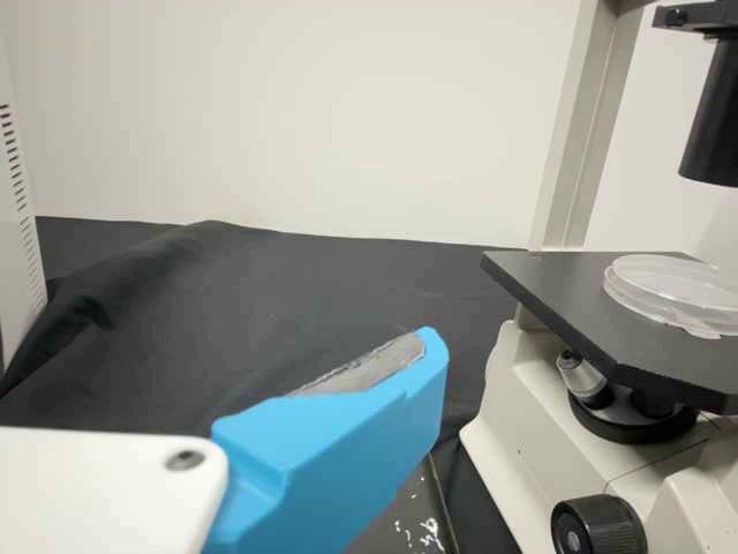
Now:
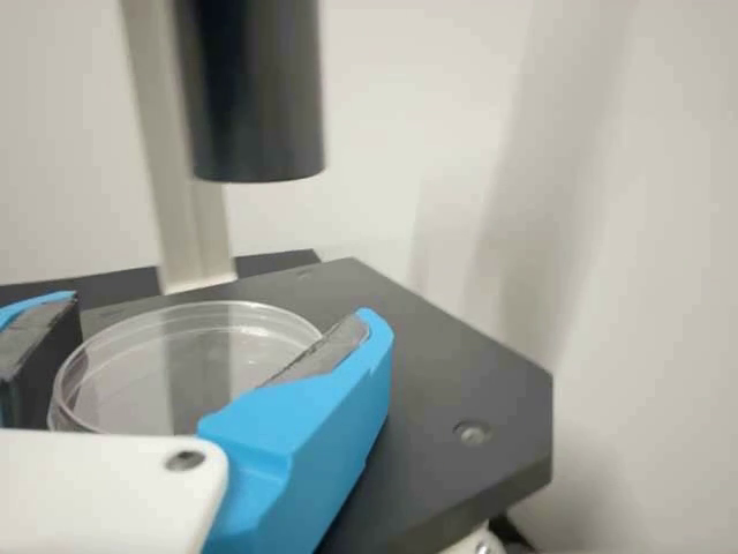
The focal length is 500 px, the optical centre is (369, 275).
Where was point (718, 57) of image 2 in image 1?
out of view
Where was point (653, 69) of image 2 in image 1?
out of view
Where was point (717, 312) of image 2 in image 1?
out of view
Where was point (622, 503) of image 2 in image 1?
out of view
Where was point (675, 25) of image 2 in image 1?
out of view
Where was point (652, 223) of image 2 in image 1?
out of view
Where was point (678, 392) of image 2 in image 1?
out of view
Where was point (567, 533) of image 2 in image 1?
out of view
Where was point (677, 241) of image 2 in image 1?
out of view
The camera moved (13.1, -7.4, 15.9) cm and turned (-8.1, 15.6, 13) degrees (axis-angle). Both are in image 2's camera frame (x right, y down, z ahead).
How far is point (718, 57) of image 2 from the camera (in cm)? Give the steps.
Same point in image 1: out of view, so can't triangulate
Estimated depth ≈ 24.5 cm
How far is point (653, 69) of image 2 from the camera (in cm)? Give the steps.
Same point in image 1: out of view, so can't triangulate
Estimated depth ≈ 27.4 cm
